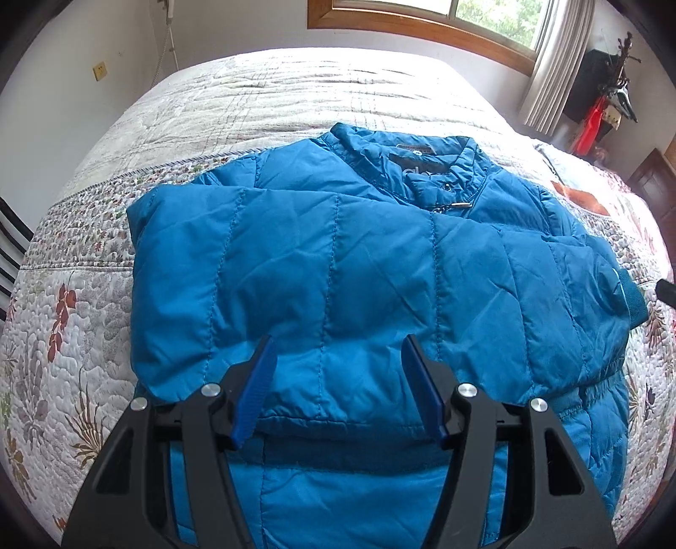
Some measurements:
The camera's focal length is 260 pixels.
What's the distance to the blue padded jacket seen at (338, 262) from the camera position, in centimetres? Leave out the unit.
15.3

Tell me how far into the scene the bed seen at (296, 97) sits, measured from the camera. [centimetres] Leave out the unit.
36.2

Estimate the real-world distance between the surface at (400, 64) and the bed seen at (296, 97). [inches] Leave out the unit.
15.1

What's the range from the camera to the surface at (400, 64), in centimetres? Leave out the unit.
50.7

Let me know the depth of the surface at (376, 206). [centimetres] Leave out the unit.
17.2

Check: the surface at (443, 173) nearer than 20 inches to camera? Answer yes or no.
Yes.

